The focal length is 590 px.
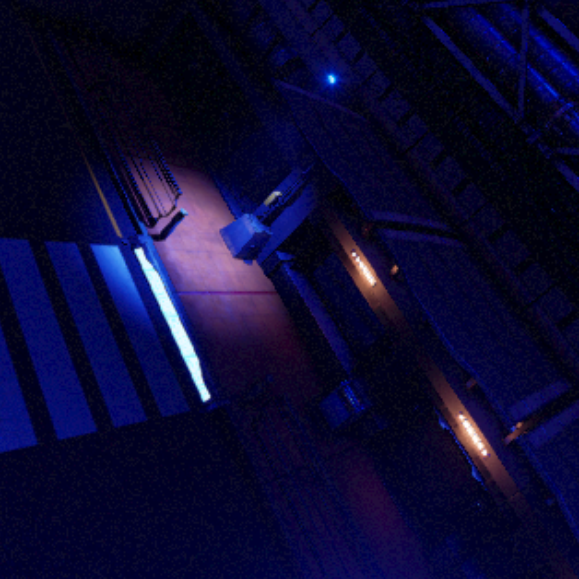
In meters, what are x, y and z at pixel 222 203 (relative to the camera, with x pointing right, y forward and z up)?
(-2.01, 19.29, 2.83)

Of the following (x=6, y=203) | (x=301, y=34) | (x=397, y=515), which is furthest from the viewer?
(x=301, y=34)

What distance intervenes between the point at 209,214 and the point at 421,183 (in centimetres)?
684

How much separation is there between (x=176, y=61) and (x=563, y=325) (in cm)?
1673

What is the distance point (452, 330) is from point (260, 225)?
29.5ft

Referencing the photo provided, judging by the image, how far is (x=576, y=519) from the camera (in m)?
8.49

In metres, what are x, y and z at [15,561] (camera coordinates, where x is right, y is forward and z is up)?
(-3.74, 9.84, -3.76)

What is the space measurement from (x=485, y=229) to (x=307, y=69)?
757cm

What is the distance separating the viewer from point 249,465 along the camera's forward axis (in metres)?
13.4

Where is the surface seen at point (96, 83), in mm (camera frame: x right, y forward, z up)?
(-5623, 18207, 6245)

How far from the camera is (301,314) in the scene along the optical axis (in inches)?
689

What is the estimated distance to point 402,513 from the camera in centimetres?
1531

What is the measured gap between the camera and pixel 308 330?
17.3 meters

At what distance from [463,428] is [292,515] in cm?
434

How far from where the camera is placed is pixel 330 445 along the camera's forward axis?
15293 millimetres

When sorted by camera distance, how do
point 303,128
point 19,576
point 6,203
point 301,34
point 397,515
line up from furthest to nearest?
1. point 301,34
2. point 397,515
3. point 6,203
4. point 303,128
5. point 19,576

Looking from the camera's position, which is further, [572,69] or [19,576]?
[572,69]

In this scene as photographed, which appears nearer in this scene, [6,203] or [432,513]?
[6,203]

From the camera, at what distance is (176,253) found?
16.2 metres

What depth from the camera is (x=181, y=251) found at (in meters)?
16.4

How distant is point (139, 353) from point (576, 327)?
9.52 metres

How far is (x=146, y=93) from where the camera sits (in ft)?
68.2

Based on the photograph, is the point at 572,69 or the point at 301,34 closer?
the point at 572,69
